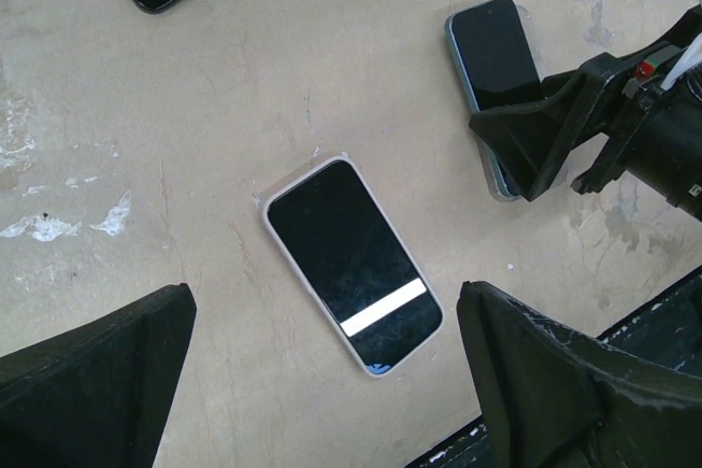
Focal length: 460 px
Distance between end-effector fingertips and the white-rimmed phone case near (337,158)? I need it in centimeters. ~18.1 cm.
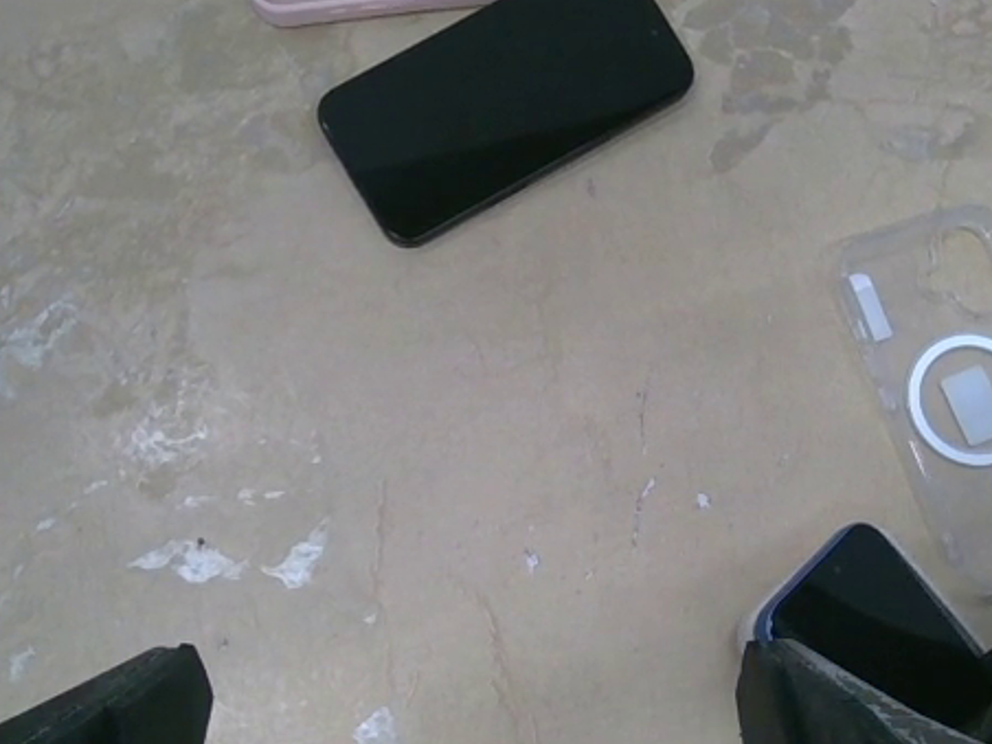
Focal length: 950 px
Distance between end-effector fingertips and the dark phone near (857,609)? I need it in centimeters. ~23.6 cm.
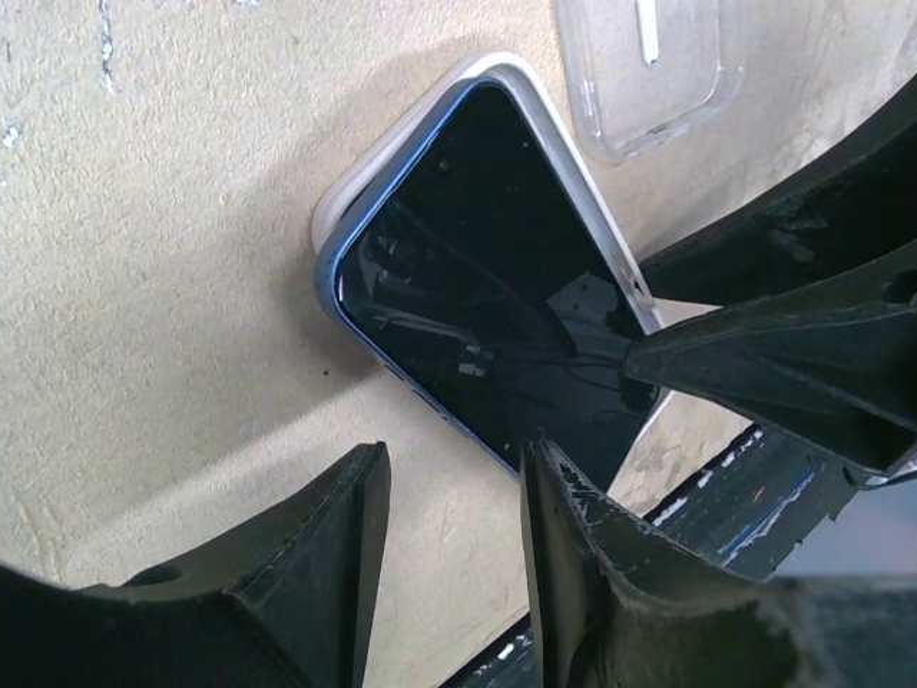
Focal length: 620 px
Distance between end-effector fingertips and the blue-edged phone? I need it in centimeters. ~4.4 cm.
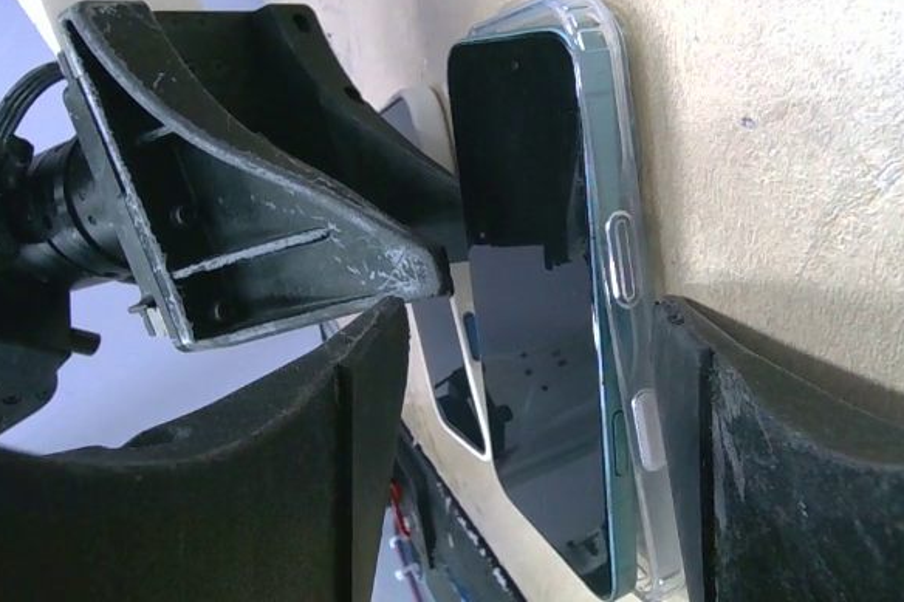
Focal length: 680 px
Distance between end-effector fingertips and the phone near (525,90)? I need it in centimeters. ~5.0 cm.
